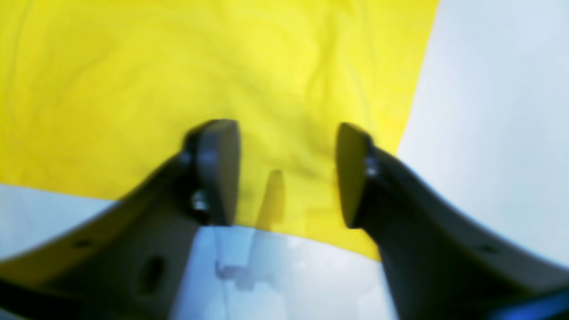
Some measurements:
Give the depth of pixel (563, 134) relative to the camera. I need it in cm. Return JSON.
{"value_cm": 20.7}
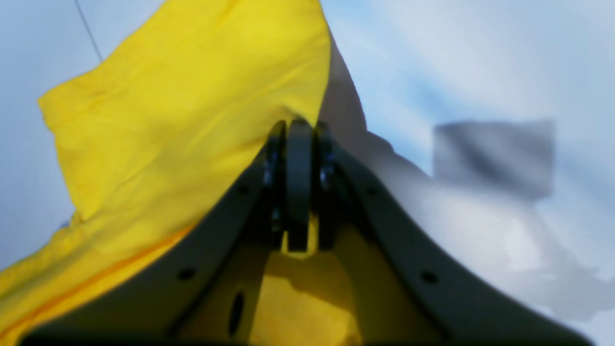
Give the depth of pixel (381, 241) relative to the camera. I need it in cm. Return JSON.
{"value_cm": 6.5}
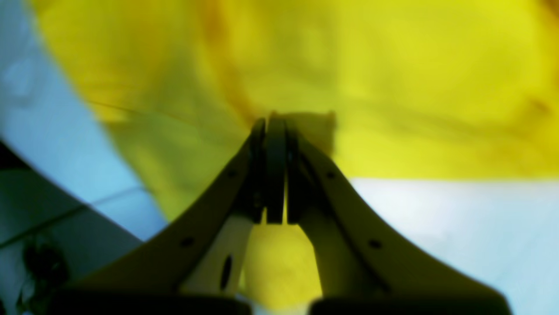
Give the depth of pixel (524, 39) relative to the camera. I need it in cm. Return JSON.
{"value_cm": 10.1}
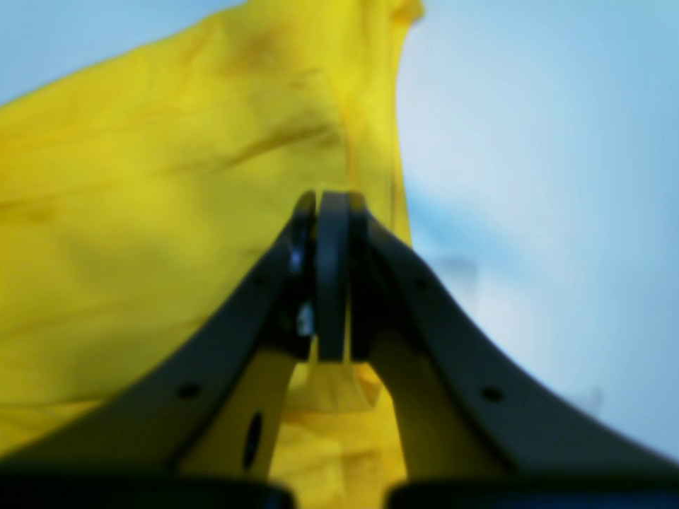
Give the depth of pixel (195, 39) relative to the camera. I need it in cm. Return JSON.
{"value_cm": 16.6}
